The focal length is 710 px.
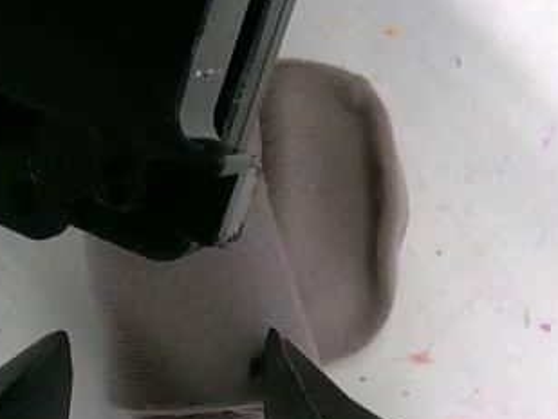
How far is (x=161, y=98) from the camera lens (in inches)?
2.69

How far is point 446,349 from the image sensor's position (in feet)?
0.678

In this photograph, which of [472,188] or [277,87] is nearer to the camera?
[277,87]

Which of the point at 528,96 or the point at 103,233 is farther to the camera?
the point at 528,96

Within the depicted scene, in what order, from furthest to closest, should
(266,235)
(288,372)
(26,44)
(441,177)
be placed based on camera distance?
(441,177) → (266,235) → (288,372) → (26,44)

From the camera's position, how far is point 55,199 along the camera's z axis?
0.078 m

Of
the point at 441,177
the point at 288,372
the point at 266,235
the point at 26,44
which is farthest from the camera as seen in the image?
the point at 441,177

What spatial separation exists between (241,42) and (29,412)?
0.219 ft

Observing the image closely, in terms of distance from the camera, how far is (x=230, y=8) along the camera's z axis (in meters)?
0.071

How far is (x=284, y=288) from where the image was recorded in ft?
0.561

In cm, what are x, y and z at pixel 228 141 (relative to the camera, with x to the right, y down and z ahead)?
(-0.6, -0.8, 8.4)

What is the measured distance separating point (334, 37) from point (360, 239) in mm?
59

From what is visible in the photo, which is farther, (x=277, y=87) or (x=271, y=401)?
(x=277, y=87)

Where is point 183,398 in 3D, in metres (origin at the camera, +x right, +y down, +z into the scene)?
(-0.022, 0.043, 0.158)

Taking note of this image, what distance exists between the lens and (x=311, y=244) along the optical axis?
0.600 feet

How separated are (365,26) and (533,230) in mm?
78

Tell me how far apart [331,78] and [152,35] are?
0.118 m

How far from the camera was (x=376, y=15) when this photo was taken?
0.212 m

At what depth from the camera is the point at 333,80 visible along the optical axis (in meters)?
0.182

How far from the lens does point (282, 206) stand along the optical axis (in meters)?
0.178

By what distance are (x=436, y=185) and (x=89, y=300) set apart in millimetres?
104

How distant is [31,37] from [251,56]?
0.082 ft

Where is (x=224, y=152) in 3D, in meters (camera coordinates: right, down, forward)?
(-0.006, -0.006, 0.075)
